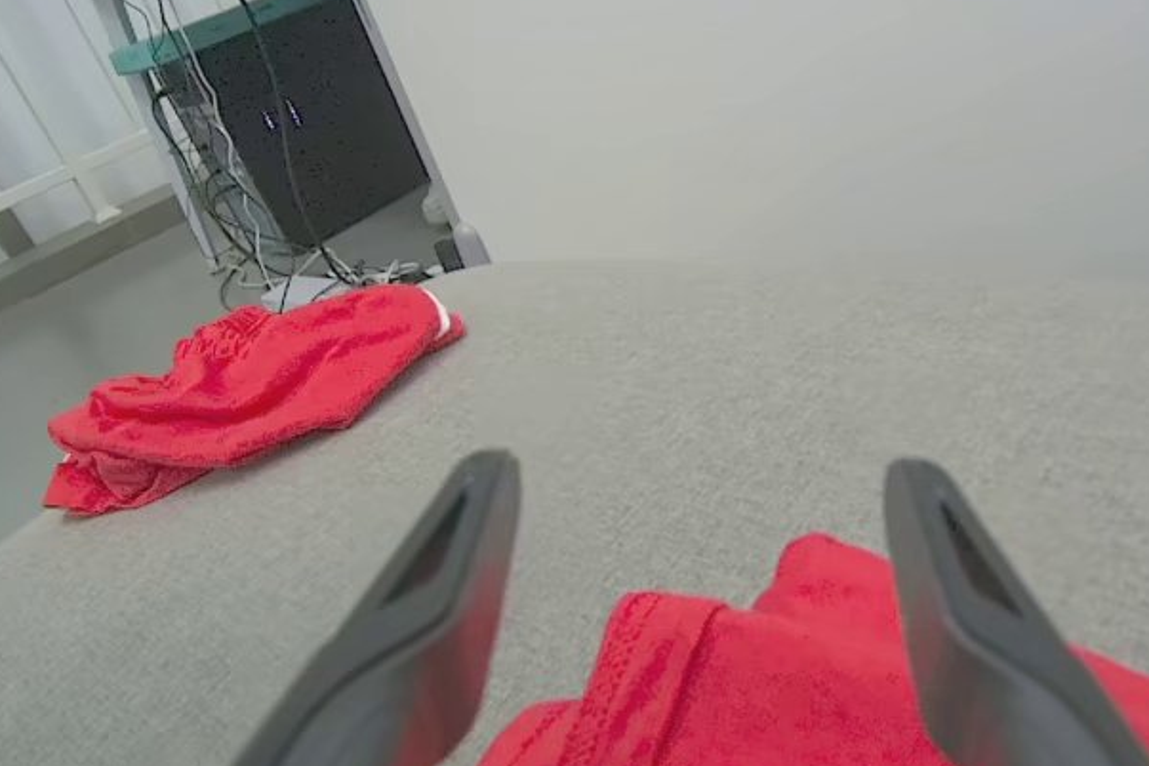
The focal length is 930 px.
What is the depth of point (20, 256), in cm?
270.8
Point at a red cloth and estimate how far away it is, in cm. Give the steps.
Position in the image: (273, 378)
Edges: (68, 453), (443, 309)
Size in pixels = sqrt((443 - 68)**2 + (453 - 309)**2) = 402 px
Physical size ~ 18.5 cm
Depth = focal length * physical size / size in pixels = 930 * 18.5 / 402 = 42.8 cm
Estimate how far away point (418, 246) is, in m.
1.762
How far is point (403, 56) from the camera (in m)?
1.008
